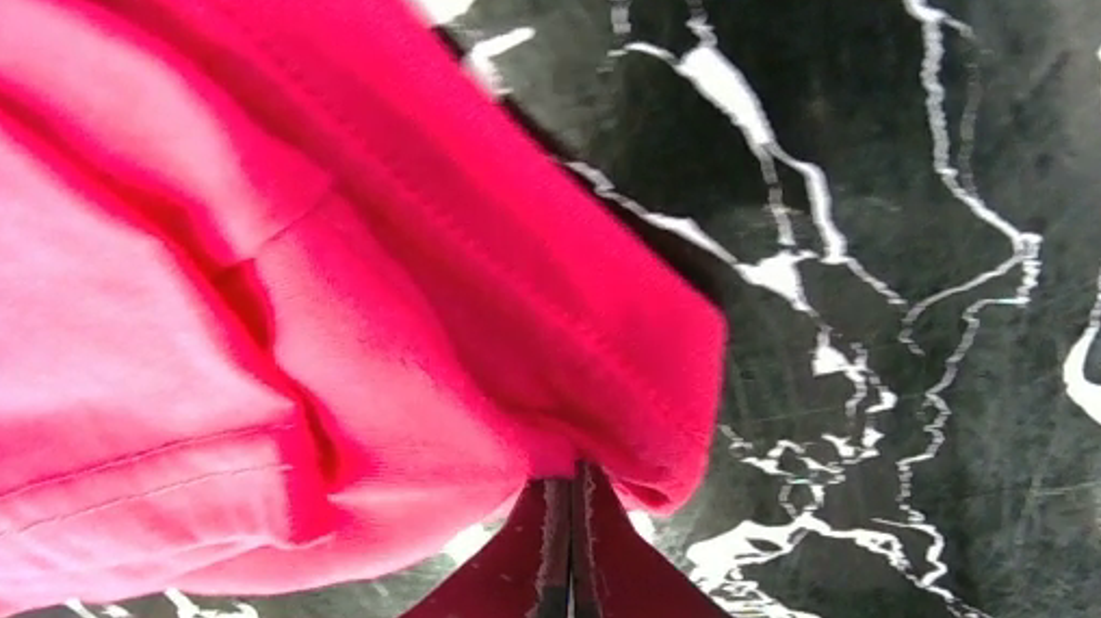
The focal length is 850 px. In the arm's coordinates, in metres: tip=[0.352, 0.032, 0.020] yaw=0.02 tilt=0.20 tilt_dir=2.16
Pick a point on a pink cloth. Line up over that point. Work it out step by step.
Pink cloth: at (245, 306)
Going straight down, the gripper lands at: (577, 427)
Offset right in the picture: about -0.049 m
Offset up in the picture: about 0.035 m
Picture right, in the arm's axes = (cos(yaw), sin(yaw)) = (cos(0.02), sin(0.02)) = (1.000, 0.020)
Picture up, in the arm's axes = (-sin(yaw), cos(yaw)) = (-0.020, 1.000)
Move = offset right * picture right + offset up * picture up = -0.049 * (1.000, 0.020) + 0.035 * (-0.020, 1.000) = (-0.050, 0.034) m
Target = tip + move = (0.352, 0.032) + (-0.050, 0.034) = (0.302, 0.066) m
Length of the move = sqrt((-0.050)^2 + 0.034^2) = 0.060 m
Lined up to begin with (within 0.02 m)? 0.060 >= 0.02, so no
